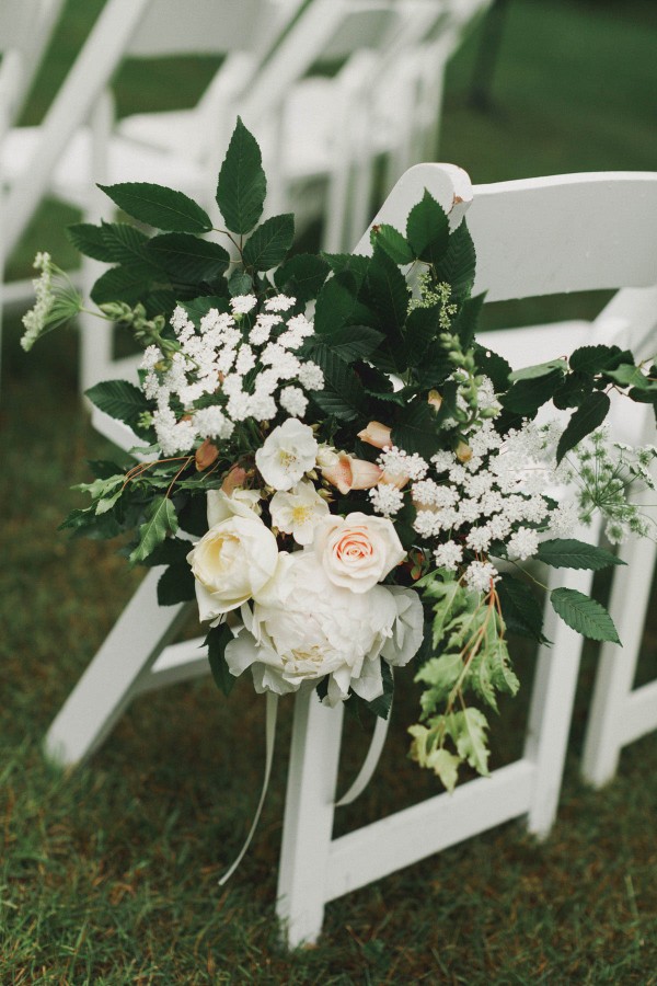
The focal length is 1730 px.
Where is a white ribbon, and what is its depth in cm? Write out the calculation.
Pixel: (265, 783)
Endpoints: (226, 882), (276, 696)
Size in the image = sqrt((276 - 226)^2 + (882 - 696)^2) = 193 px
Real size: about 17.5 cm
Depth = focal length * real size / size in the image = 1730 * 17.5 / 193 = 156.9 cm
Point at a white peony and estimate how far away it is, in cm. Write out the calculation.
Pixel: (315, 633)
Endpoints: (234, 631), (403, 633)
Size in the image = sqrt((403 - 234)^2 + (633 - 631)^2) = 169 px
Real size: about 13.0 cm
Depth = focal length * real size / size in the image = 1730 * 13.0 / 169 = 133.1 cm
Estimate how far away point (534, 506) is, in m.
1.36
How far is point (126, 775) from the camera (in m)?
2.04
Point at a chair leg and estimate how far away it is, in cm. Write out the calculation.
Pixel: (309, 818)
Endpoints: (296, 946), (313, 691)
Size in the image = sqrt((313 - 296)^2 + (946 - 691)^2) = 256 px
Real size: about 24.6 cm
Depth = focal length * real size / size in the image = 1730 * 24.6 / 256 = 166.2 cm
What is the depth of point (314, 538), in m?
1.36
